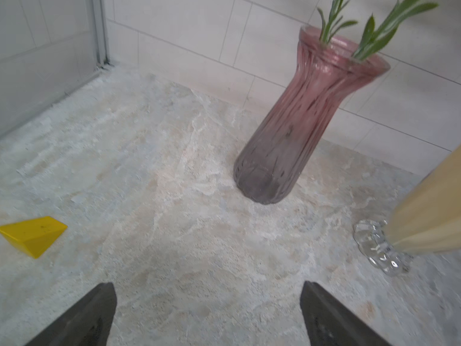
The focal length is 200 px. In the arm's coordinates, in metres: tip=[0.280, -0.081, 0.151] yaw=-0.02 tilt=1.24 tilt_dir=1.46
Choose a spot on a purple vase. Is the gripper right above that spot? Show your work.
Purple vase: pixel (329, 75)
Going straight down, the gripper lands at: (171, 335)
Error right in the picture ≈ 0.124 m
Error up in the picture ≈ 0.195 m
Picture right, in the arm's axes = (cos(yaw), sin(yaw)) = (cos(-0.02), sin(-0.02)) = (1.000, -0.020)
Picture up, in the arm's axes = (-sin(yaw), cos(yaw)) = (0.020, 1.000)
Move = error right · picture right + error up · picture up = 0.124 · (1.000, -0.020) + 0.195 · (0.020, 1.000) = (0.128, 0.193) m
Goal = tip + move = (0.280, -0.081) + (0.128, 0.193) = (0.408, 0.112) m
Distance to move = √(0.128² + 0.193²) = 0.232 m
Lined up (within 0.02 m)? 0.232 ≥ 0.02, so no
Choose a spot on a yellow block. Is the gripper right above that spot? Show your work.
Yellow block: pixel (32, 235)
Going straight down, the gripper lands at: (171, 335)
Error right in the picture ≈ -0.148 m
Error up in the picture ≈ 0.067 m
Picture right, in the arm's axes = (cos(yaw), sin(yaw)) = (cos(-0.02), sin(-0.02)) = (1.000, -0.020)
Picture up, in the arm's axes = (-sin(yaw), cos(yaw)) = (0.020, 1.000)
Move = error right · picture right + error up · picture up = -0.148 · (1.000, -0.020) + 0.067 · (0.020, 1.000) = (-0.147, 0.070) m
Goal = tip + move = (0.280, -0.081) + (-0.147, 0.070) = (0.133, -0.011) m
Distance to move = √((-0.147)² + 0.070²) = 0.163 m
Lined up (within 0.02 m)? 0.163 ≥ 0.02, so no
